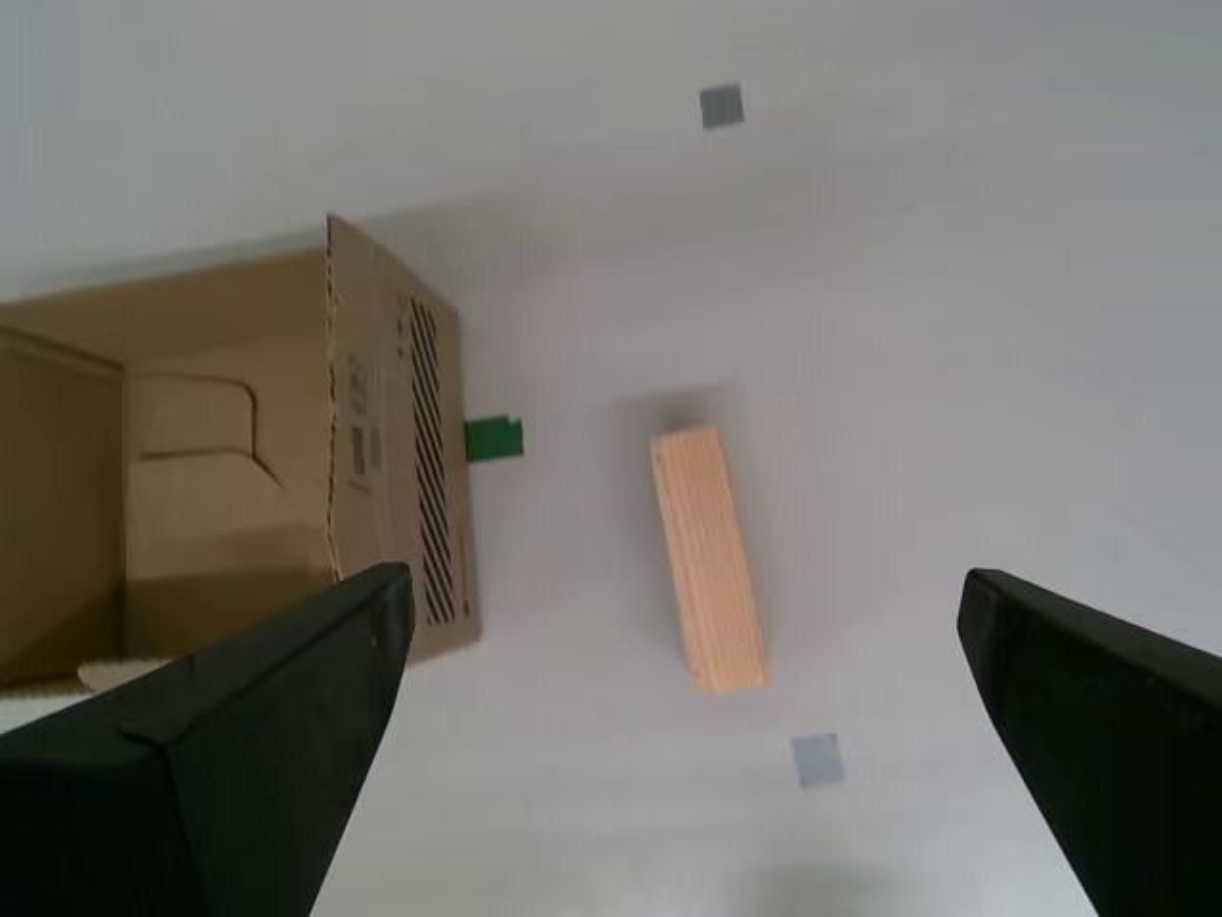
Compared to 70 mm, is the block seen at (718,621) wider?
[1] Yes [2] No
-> 2
